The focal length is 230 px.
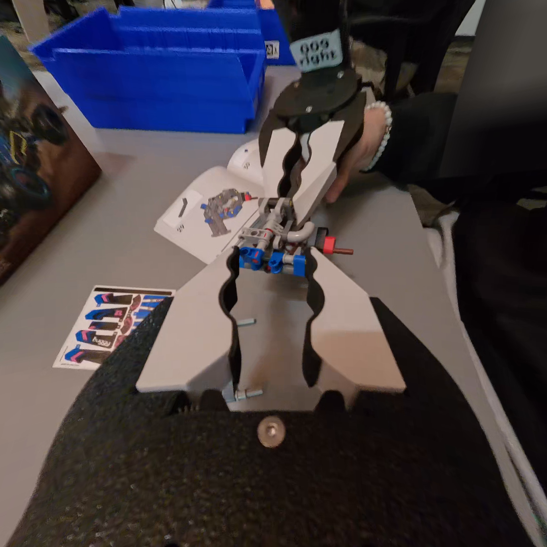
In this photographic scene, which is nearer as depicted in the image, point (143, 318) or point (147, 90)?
point (143, 318)

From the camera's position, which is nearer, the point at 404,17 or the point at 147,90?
the point at 147,90

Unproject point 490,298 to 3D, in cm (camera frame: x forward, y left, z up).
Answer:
(23.6, -22.3, -2.6)

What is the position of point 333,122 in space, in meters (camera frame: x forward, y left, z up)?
(0.188, -0.049, 0.124)

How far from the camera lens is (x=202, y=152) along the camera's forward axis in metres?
0.36

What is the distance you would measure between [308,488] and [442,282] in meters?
0.26

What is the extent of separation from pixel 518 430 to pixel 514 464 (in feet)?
0.10

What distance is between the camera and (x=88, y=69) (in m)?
0.32

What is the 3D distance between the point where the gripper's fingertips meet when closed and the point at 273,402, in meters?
0.12

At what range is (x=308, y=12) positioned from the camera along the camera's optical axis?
0.16 m

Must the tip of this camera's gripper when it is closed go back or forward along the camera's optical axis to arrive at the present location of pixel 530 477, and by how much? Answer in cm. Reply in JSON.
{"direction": "forward", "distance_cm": 5.2}

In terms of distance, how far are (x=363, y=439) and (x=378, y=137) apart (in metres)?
0.26

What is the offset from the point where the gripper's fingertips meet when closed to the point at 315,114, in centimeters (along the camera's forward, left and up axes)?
(4.4, -3.6, 12.1)

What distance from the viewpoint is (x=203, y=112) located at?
0.35 meters

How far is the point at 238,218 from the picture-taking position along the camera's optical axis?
0.27 metres

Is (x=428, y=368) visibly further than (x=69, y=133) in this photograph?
No

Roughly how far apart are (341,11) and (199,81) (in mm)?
227

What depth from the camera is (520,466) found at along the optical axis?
0.21 metres

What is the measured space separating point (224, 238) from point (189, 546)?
24.4cm

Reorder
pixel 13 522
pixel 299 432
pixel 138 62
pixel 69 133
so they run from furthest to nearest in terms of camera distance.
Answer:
pixel 138 62, pixel 69 133, pixel 13 522, pixel 299 432

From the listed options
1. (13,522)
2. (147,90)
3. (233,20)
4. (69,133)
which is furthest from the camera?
(233,20)

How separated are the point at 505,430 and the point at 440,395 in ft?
0.86

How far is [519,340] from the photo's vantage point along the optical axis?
8.22 inches

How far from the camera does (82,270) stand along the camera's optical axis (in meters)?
0.25

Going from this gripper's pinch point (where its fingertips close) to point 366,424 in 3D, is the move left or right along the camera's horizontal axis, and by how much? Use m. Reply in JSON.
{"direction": "right", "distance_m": 0.021}

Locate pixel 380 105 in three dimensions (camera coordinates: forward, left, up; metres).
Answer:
(0.222, -0.103, 0.162)

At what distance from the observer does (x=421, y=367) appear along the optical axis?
0.07 meters
